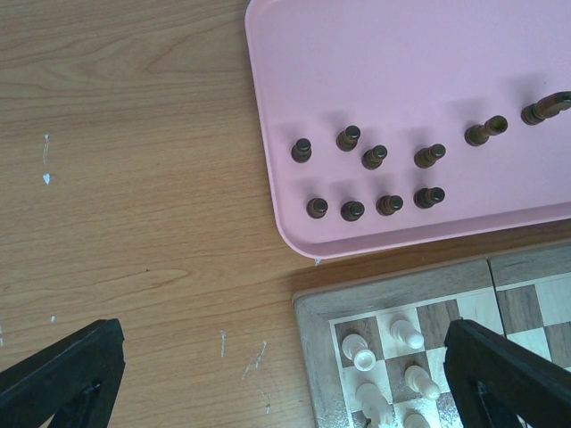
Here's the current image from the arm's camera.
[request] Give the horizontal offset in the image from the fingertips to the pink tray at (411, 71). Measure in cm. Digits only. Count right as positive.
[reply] +10.3
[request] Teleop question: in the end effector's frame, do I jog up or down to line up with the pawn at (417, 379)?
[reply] down
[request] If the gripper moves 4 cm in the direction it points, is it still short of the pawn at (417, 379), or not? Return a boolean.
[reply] True
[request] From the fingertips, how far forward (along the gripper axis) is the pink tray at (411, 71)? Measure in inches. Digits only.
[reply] 9.2
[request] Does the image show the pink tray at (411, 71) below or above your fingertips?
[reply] Above
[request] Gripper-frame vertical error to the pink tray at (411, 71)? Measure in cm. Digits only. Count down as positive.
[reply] -5.9
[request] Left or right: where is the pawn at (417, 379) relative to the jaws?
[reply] right
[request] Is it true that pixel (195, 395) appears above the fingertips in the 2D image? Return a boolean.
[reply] False
